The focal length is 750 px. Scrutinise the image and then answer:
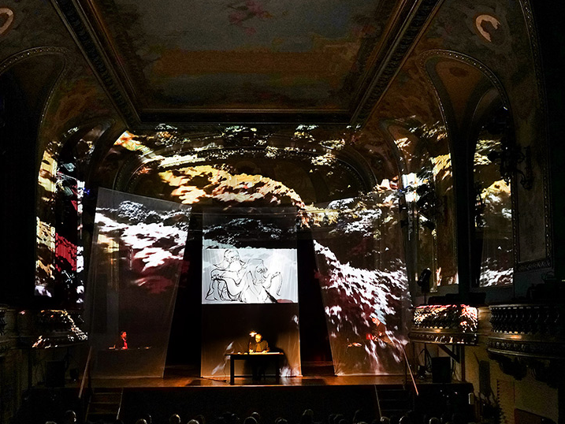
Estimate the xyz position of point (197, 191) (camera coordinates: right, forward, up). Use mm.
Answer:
(-1952, 17425, 460)

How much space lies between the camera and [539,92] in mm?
8093

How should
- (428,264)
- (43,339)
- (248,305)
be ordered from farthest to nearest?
(248,305) > (428,264) > (43,339)

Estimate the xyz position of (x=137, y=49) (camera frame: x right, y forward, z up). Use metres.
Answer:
(-2.09, 11.04, 2.35)

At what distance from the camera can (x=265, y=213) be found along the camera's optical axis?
16.6 meters

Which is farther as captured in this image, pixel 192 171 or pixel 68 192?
pixel 192 171

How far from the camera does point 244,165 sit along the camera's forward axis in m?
17.3

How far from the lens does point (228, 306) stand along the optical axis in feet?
53.5

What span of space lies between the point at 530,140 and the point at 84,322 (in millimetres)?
8672

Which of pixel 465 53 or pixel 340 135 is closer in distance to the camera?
pixel 465 53

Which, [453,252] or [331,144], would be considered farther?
[331,144]

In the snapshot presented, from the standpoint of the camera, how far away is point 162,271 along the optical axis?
14906 mm

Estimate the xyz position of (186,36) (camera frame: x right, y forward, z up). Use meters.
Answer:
(-1.34, 10.61, 2.44)

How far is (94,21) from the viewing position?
9.74m

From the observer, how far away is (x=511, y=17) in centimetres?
832

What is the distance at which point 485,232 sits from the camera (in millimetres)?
11598

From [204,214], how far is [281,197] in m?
2.01

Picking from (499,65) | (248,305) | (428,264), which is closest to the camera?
(499,65)

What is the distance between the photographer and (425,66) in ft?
36.0

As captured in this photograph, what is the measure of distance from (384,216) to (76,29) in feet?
24.9

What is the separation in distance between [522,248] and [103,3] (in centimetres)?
587

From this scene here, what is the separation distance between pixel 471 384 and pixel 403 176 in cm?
481

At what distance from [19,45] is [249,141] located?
6702 millimetres
